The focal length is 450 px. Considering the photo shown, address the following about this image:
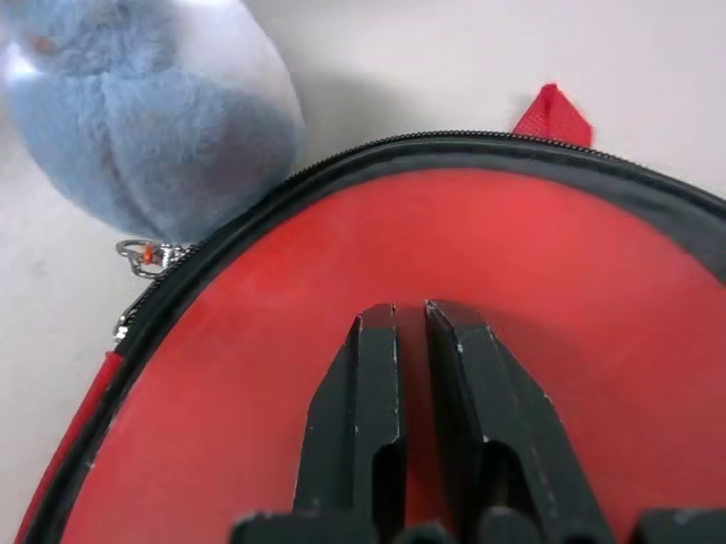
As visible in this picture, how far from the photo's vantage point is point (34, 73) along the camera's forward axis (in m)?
0.096

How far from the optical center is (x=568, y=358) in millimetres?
95

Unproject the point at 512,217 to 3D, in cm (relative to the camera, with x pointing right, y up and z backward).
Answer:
(3.9, 1.4, -11.3)

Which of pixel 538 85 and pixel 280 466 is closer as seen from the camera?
pixel 280 466

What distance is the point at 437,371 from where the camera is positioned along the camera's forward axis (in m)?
0.086

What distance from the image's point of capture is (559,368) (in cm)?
9.4

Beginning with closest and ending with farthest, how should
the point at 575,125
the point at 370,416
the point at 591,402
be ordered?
the point at 370,416 < the point at 591,402 < the point at 575,125

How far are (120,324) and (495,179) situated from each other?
10.8 centimetres

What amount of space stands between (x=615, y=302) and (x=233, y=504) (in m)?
0.095

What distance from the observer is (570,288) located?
0.102 metres

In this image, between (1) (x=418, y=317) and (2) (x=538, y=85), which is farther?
(2) (x=538, y=85)

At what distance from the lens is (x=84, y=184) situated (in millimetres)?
110

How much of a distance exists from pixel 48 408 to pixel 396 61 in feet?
0.542

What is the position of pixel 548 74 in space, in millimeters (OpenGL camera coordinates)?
(63, 65, -145)

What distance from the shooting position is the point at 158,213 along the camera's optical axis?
115mm

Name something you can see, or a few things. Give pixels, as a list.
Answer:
- small metal ring (138,256)

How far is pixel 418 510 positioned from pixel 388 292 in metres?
0.048

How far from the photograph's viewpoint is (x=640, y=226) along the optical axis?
107 millimetres
